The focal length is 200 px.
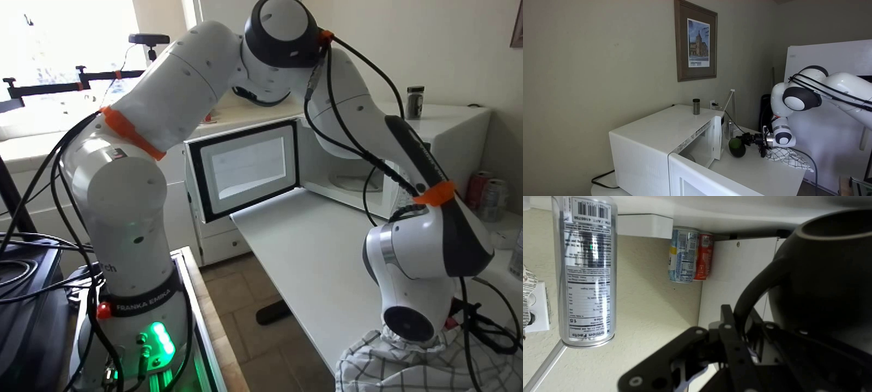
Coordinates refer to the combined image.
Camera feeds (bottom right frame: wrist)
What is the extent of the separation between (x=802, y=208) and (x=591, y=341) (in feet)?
0.75

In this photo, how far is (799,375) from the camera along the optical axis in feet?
0.25

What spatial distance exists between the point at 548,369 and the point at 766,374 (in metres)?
0.34

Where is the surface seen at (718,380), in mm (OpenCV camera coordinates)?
(8, 37, 85)

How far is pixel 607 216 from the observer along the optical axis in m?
0.19

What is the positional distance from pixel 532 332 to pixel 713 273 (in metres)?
0.43

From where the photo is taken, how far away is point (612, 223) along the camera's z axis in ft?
0.65

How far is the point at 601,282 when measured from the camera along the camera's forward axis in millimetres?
200

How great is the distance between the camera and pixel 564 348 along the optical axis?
30.2 centimetres

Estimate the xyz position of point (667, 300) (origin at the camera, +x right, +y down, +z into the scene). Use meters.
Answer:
(-0.089, 0.018, 0.573)

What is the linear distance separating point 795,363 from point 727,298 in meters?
0.35

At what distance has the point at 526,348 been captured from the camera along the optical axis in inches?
17.44

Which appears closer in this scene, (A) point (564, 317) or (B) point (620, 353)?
(A) point (564, 317)

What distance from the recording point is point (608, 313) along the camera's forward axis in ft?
0.70

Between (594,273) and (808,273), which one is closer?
(808,273)

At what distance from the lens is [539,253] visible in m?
0.41

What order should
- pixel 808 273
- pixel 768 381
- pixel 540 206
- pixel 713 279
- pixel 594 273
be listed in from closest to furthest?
pixel 768 381
pixel 808 273
pixel 594 273
pixel 540 206
pixel 713 279
